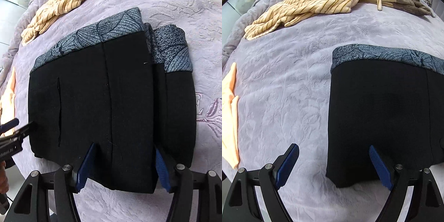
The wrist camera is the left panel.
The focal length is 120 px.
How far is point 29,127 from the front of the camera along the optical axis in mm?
185

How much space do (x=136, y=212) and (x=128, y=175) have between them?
77 millimetres

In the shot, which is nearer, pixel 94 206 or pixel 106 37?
pixel 106 37

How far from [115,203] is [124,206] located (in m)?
0.014

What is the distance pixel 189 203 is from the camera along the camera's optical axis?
0.034 metres

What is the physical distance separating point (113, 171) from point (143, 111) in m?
0.066

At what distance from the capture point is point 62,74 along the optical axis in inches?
5.81

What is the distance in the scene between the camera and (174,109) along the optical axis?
0.093 metres

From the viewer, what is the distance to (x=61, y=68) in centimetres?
14.7

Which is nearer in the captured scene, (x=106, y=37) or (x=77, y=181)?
(x=77, y=181)

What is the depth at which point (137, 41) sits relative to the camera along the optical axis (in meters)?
0.087

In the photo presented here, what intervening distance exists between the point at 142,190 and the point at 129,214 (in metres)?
0.068

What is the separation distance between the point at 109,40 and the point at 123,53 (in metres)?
0.023

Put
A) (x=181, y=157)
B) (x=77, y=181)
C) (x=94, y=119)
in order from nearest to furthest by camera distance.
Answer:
1. (x=77, y=181)
2. (x=181, y=157)
3. (x=94, y=119)

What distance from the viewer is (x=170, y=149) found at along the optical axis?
0.093m

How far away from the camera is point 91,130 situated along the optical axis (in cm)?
12.3

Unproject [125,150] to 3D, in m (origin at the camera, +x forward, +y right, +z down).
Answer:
(0.099, 0.013, 0.036)

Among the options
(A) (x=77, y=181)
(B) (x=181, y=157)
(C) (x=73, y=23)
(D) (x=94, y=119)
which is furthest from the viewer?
(C) (x=73, y=23)

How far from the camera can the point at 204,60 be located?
106mm

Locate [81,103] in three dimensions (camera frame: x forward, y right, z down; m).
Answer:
(0.131, -0.035, -0.009)

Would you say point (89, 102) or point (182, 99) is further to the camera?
point (89, 102)

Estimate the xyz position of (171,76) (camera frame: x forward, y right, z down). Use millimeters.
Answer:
(95, 56, -34)

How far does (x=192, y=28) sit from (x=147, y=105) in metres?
0.150
